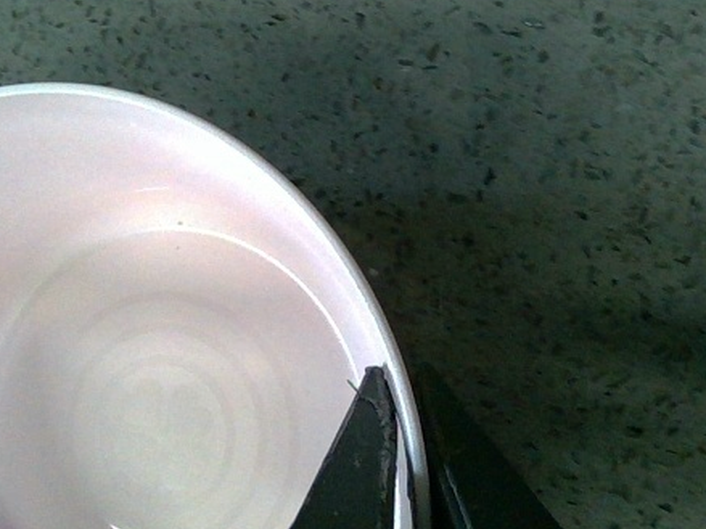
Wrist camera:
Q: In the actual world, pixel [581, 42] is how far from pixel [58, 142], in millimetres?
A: I'd say 102 mm.
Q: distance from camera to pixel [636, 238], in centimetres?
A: About 12.4 cm.
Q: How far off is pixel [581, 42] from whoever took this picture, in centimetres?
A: 12.8 cm or so.
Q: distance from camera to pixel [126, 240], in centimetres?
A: I'd estimate 13.4 cm.
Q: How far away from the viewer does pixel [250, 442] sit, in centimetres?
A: It's about 12.7 cm away.
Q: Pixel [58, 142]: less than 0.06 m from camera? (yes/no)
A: No
